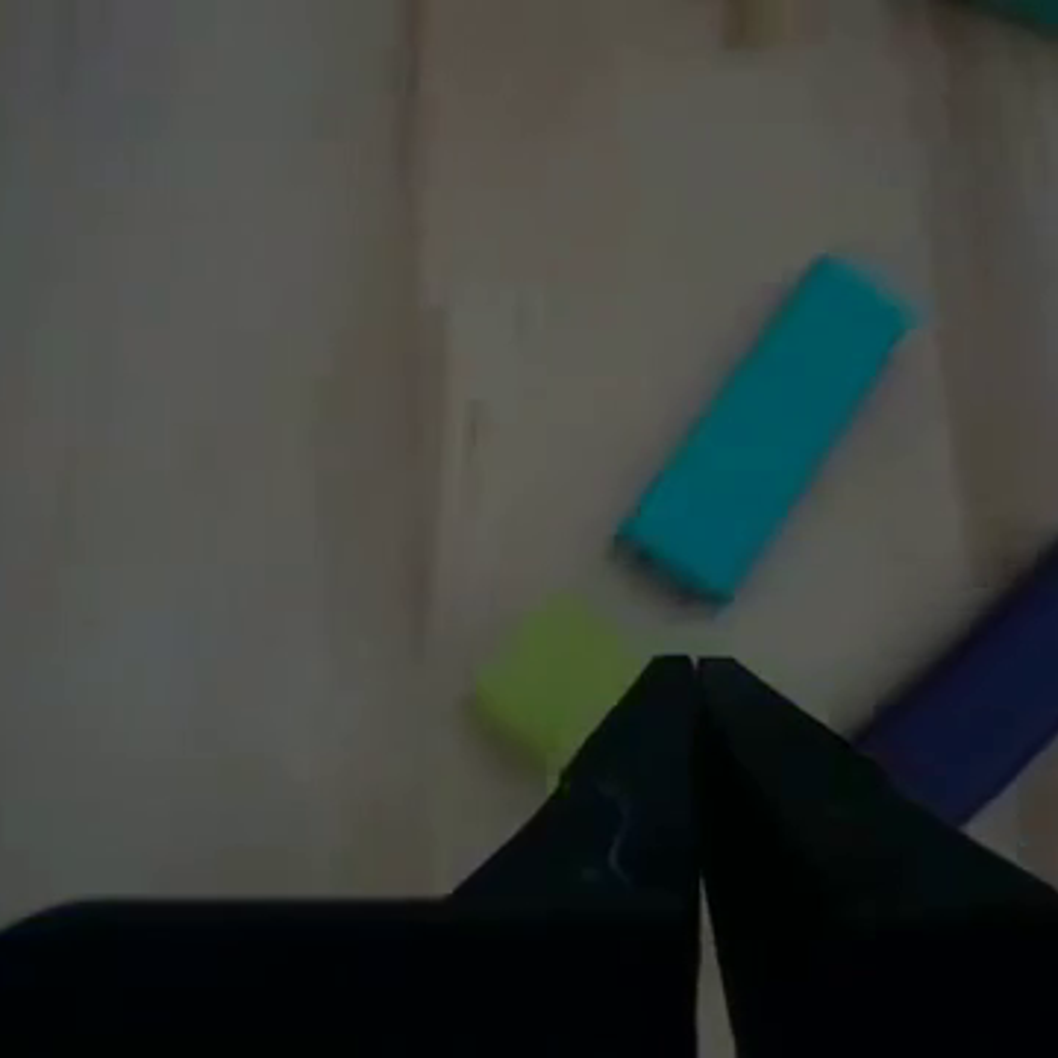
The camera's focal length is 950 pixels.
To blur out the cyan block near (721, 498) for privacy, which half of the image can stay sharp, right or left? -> left
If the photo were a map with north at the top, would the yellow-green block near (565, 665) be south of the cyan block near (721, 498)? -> yes
